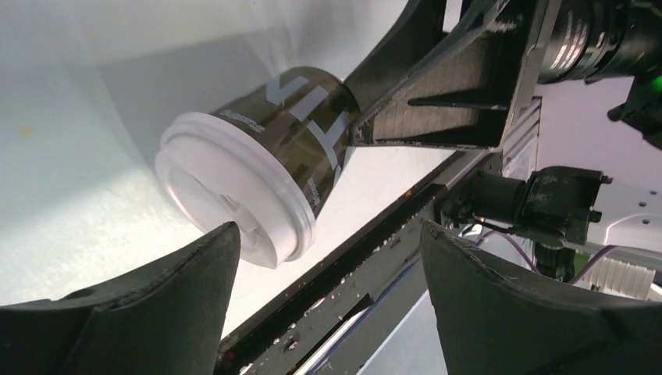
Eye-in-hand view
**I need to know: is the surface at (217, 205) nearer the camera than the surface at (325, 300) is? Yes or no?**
Yes.

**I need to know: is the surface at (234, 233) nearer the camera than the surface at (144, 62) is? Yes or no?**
Yes.

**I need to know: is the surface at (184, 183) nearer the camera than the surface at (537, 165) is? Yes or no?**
Yes.

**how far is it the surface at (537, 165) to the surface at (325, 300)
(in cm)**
62.2 cm or so.

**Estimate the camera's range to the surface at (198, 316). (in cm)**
10.3 cm, roughly.

